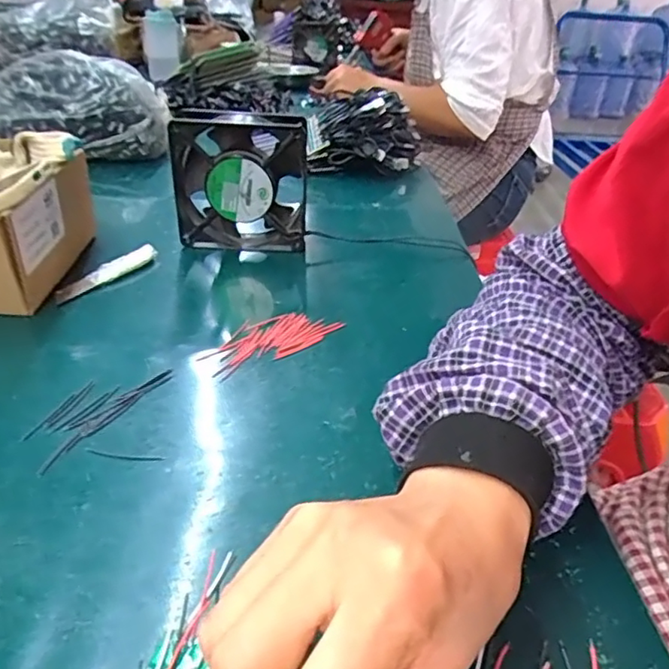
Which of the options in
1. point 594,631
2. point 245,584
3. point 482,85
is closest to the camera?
point 245,584

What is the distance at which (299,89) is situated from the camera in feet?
4.14

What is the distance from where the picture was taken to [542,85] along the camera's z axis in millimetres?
1054

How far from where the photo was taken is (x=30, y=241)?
444 mm

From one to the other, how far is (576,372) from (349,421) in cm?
13.5

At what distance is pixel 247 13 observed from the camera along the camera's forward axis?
1.83 meters

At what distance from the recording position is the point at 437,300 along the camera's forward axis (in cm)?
48.8

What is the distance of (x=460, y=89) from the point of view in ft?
3.21

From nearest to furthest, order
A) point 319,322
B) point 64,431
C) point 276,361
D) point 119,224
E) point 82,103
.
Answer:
point 64,431
point 276,361
point 319,322
point 119,224
point 82,103

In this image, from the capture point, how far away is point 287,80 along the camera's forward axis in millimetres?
1276

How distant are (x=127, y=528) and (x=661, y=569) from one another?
11.79 inches

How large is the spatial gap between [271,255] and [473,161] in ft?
2.26

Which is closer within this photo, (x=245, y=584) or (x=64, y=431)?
(x=245, y=584)

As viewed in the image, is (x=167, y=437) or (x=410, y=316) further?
(x=410, y=316)

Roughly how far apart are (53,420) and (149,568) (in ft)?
0.43

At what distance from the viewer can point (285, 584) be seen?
17.7 centimetres

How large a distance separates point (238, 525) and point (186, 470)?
0.05m

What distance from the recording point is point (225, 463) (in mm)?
326

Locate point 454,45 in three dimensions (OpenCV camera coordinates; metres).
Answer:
(0.196, -0.471, 0.941)

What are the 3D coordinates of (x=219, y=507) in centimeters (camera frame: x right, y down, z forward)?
(-6.0, 9.0, 30.1)

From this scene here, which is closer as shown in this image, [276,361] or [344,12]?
[276,361]

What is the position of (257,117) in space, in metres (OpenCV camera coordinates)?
(-0.070, -0.197, 0.524)

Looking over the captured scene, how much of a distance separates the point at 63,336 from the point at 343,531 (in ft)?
1.05
